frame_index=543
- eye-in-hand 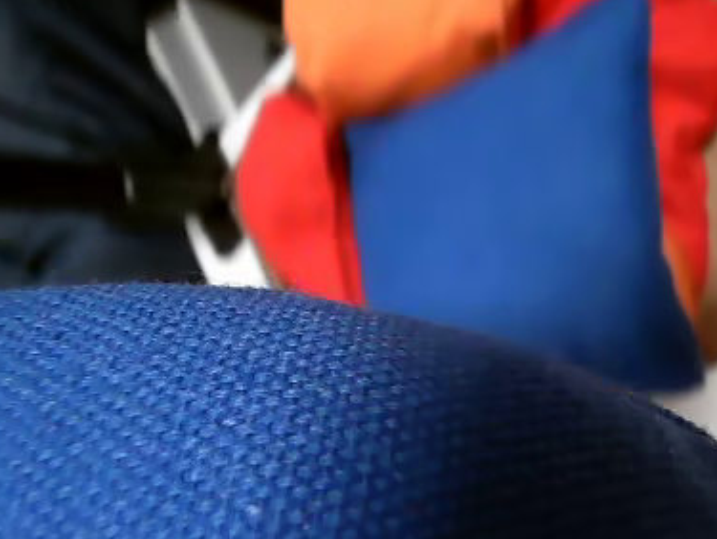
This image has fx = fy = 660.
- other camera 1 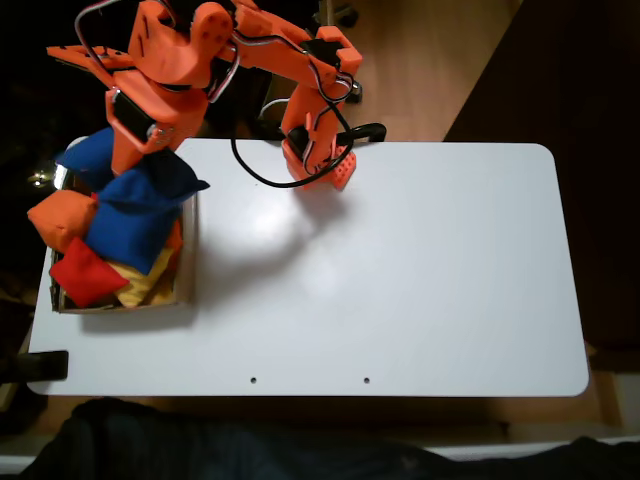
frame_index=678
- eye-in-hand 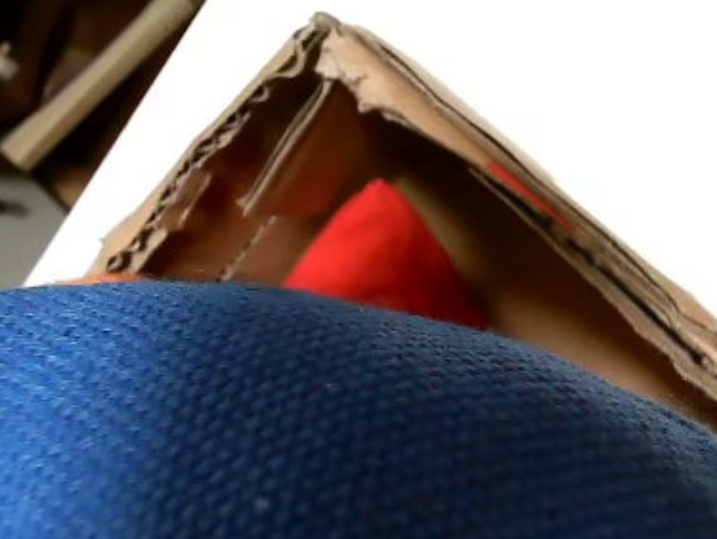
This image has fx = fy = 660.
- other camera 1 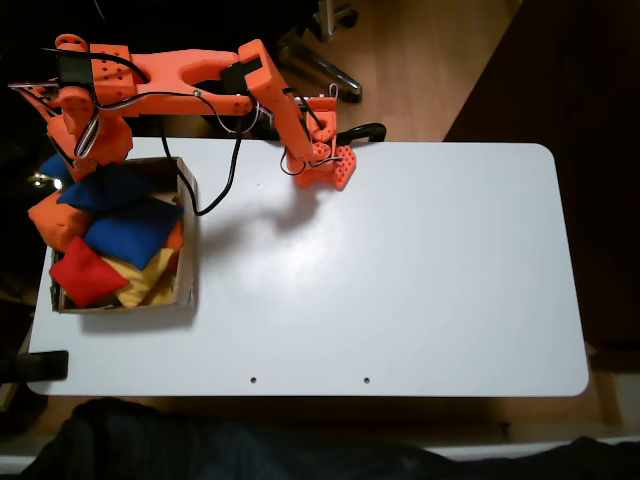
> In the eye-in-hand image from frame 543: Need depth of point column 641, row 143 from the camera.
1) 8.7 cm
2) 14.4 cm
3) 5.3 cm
2
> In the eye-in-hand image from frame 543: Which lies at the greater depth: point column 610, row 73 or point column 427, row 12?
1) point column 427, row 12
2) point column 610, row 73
1
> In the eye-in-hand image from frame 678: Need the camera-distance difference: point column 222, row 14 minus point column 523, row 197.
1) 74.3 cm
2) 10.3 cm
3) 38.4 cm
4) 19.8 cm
2
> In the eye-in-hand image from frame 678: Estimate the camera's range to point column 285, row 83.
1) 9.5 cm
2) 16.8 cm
1
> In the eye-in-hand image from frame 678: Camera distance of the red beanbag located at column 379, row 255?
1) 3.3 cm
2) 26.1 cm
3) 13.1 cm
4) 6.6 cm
3
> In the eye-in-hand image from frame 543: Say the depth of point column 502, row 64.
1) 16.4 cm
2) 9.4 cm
1
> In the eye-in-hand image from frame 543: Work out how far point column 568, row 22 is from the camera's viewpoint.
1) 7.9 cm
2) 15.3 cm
2
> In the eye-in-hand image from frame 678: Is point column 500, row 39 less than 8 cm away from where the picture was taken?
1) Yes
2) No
2
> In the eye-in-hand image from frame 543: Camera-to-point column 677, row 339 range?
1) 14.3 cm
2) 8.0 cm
1
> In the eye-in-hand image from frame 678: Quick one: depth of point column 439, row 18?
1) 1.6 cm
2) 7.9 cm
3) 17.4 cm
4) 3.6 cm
3
